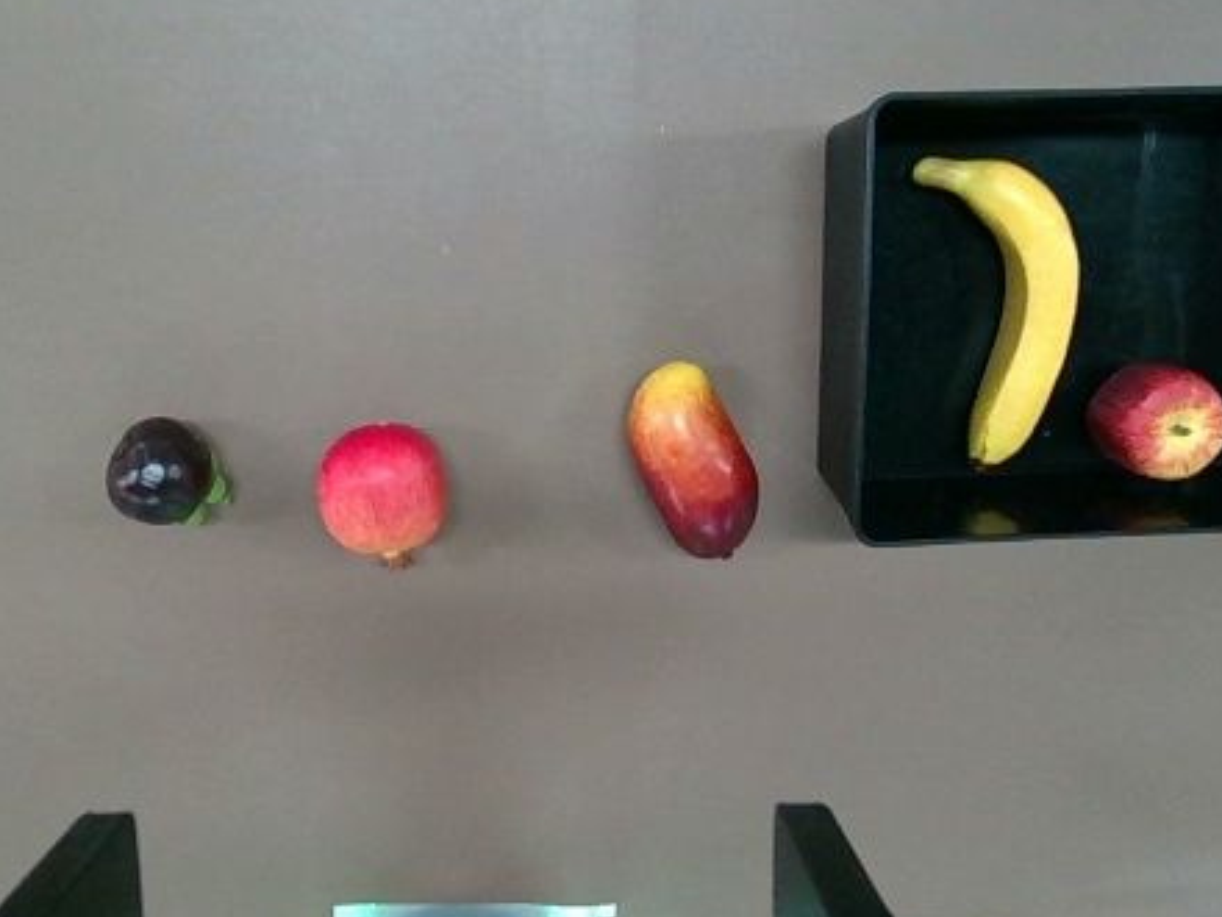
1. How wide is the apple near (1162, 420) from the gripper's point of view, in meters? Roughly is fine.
0.07 meters
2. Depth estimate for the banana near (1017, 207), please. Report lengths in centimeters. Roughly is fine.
61 centimeters
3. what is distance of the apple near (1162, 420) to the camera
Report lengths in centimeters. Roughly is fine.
62 centimeters
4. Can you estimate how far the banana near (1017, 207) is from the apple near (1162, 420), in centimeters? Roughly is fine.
15 centimeters
